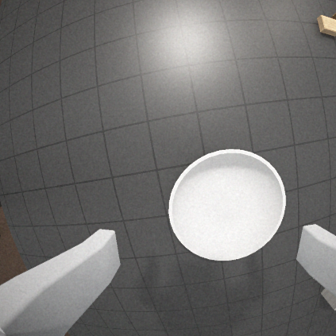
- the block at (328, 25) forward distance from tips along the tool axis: 11 centimetres
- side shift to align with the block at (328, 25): 17 centimetres to the right
